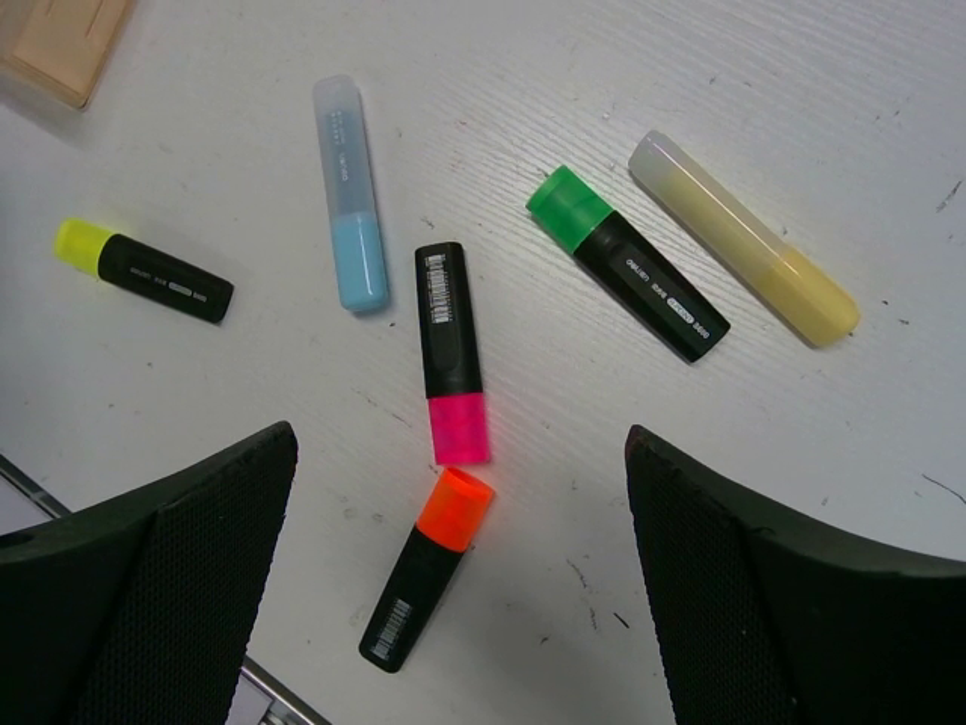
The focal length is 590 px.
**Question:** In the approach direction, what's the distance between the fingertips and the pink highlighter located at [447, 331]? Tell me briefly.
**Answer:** Close to 109 millimetres.

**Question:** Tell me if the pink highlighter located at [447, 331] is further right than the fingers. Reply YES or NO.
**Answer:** NO

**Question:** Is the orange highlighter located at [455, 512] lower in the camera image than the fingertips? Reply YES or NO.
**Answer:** YES.

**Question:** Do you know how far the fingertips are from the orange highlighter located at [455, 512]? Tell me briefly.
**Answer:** roughly 136 millimetres

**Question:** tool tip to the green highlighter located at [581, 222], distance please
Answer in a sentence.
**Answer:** The gap is 150 millimetres.

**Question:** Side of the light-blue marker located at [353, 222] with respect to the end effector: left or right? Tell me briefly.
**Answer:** My answer: left.

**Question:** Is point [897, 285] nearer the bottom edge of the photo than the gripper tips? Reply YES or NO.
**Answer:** NO.

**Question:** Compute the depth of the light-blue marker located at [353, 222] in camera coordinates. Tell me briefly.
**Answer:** 288 millimetres.

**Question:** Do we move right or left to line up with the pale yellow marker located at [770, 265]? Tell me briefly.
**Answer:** Right, no doubt.

